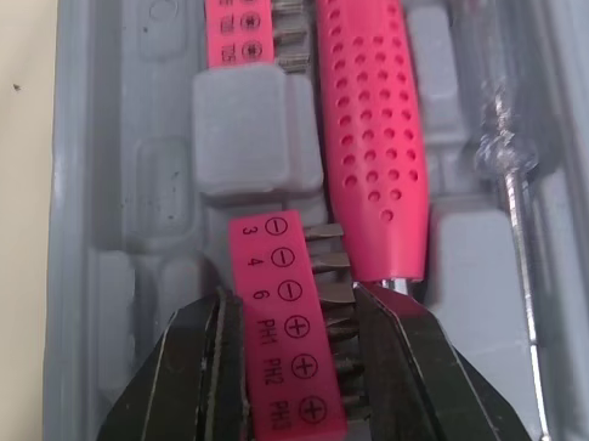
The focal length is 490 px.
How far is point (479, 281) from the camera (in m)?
0.096
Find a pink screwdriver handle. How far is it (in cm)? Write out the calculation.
Pixel: (377, 164)
Edge pixels: (324, 122), (418, 114)
Apparent size = √((418 − 324)² + (122 − 114)²) = 94 px
Physical size ≈ 2.1 cm
Distance from the camera = focal length × physical size / apparent size = 490 × 2.1 / 94 = 10.9 cm
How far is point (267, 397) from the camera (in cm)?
8.9
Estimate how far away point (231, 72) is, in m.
0.112
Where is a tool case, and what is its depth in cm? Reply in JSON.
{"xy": [145, 207], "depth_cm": 11.2}
